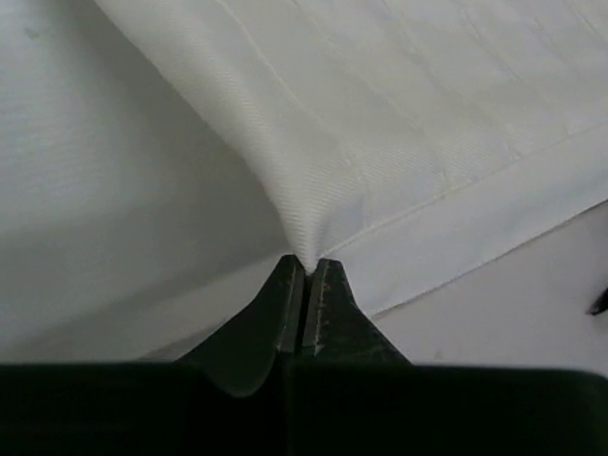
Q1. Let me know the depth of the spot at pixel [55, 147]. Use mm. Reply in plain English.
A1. The spot at pixel [55, 147] lies at roughly 197 millimeters from the camera.

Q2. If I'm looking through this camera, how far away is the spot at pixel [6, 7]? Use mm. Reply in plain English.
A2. The range from the camera to the spot at pixel [6, 7] is 178 millimeters.

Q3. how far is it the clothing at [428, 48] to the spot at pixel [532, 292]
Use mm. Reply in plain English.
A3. distance from the clothing at [428, 48] to the spot at pixel [532, 292] is roughly 218 millimeters

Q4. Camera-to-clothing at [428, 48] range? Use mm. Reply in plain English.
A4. The clothing at [428, 48] appears at a camera distance of 232 millimeters.

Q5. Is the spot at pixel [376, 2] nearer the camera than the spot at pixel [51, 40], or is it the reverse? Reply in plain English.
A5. For the spot at pixel [376, 2] versus the spot at pixel [51, 40], closer to the camera is the spot at pixel [51, 40].

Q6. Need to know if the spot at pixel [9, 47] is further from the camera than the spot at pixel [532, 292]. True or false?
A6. False

